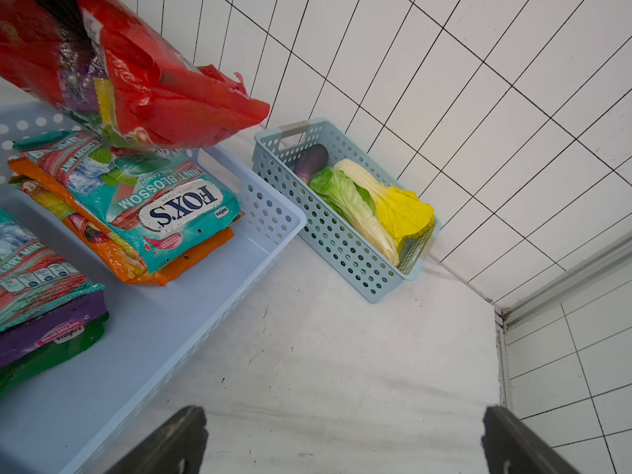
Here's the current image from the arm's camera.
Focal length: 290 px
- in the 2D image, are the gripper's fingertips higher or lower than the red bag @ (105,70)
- lower
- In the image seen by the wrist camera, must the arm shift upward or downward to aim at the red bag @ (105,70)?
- up
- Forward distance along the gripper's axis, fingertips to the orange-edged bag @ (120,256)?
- about 19.1 cm
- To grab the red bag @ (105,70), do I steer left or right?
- left
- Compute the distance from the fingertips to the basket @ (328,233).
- about 33.6 cm
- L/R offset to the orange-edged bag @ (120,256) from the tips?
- left by 22.4 cm
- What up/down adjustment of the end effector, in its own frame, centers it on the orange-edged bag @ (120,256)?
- down by 3.8 cm
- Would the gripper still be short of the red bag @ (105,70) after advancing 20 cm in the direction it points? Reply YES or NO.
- NO
